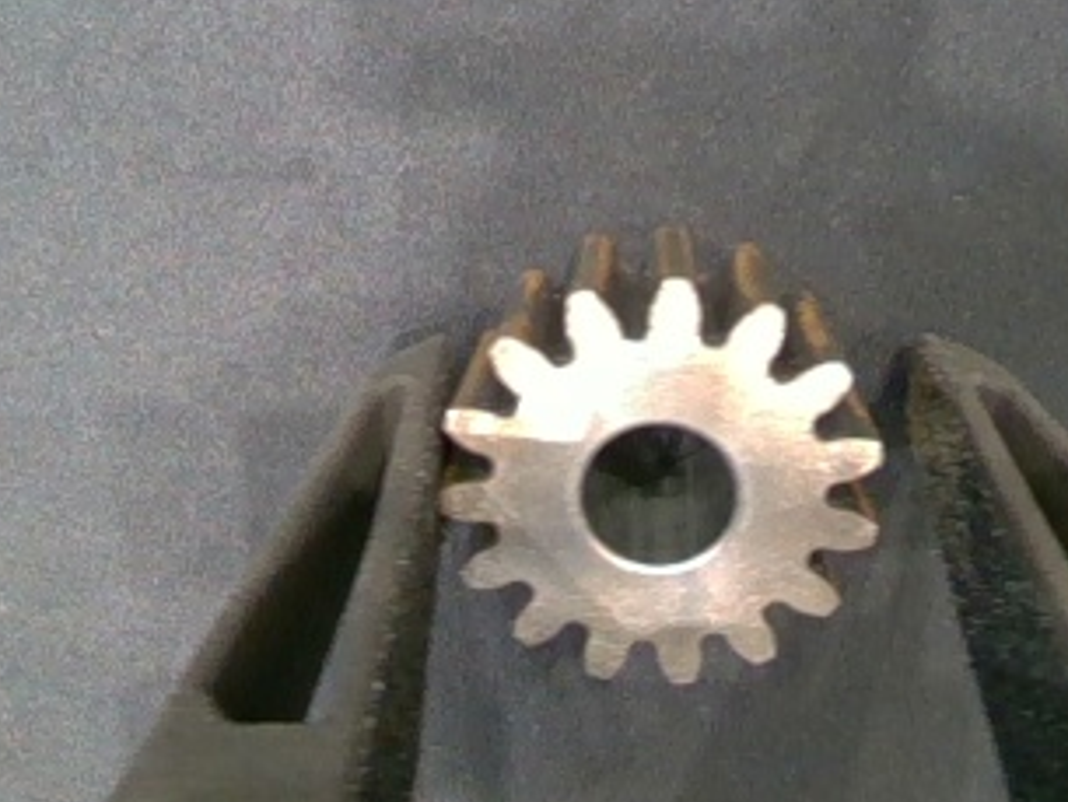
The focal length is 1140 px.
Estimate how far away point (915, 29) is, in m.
0.115
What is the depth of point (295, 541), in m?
0.091
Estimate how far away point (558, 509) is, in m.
0.108
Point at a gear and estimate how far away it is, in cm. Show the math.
Pixel: (667, 516)
Edges: (459, 447), (878, 465)
Size in pixels = √((878 − 459)² + (465 − 447)²) = 419 px
Real size ≈ 3.9 cm
Depth = focal length × real size ÷ size in pixels = 1140 × 3.9 ÷ 419 = 10.6 cm
